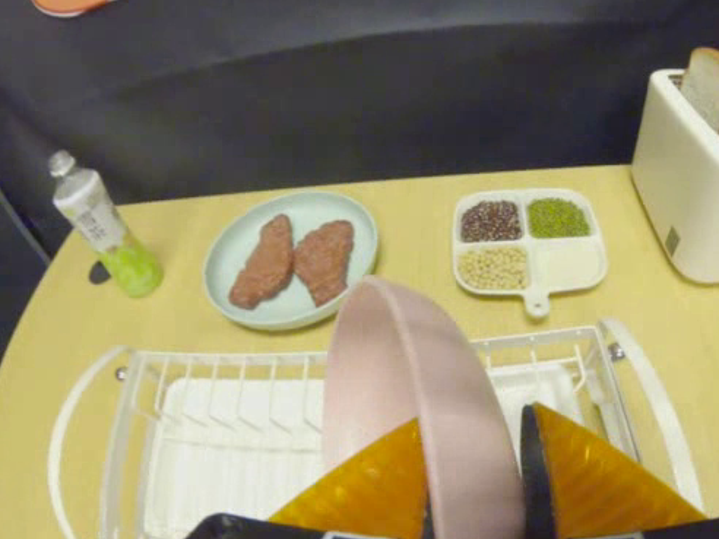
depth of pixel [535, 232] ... 48.8 cm
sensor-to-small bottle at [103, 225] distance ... 47.1 cm
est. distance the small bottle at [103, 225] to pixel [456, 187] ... 44.4 cm
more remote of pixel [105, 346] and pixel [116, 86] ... pixel [116, 86]
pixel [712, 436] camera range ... 28.0 cm
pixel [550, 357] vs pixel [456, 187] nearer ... pixel [550, 357]
